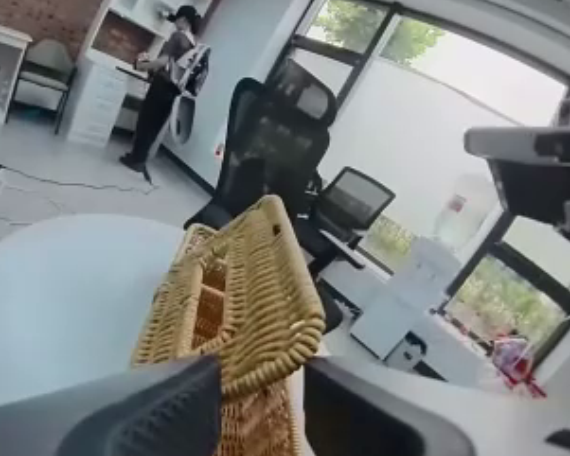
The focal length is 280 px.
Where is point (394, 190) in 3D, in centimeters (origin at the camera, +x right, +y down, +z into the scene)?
(99.0, -33.6, 250.2)

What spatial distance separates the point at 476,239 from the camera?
203.7cm

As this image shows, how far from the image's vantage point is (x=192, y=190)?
276.6cm

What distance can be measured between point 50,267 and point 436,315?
2.39 meters

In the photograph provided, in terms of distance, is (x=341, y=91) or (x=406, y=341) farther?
(x=341, y=91)

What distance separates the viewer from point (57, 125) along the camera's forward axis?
2102mm

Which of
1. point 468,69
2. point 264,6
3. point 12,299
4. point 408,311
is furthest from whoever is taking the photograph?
point 264,6

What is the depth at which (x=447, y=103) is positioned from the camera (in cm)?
224.2

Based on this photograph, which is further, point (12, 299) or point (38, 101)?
point (38, 101)

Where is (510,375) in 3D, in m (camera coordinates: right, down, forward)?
(1.619, 1.057, 1.656)

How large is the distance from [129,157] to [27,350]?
2642mm

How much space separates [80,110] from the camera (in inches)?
81.74

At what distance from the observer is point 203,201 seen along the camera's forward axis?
269.0 centimetres

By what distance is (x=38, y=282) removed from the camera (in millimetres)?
262

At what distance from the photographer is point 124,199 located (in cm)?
185.5

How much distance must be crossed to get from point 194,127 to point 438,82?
258.6cm

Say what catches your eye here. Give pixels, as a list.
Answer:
- wicker box (233,379)

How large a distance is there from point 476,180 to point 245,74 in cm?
239.6
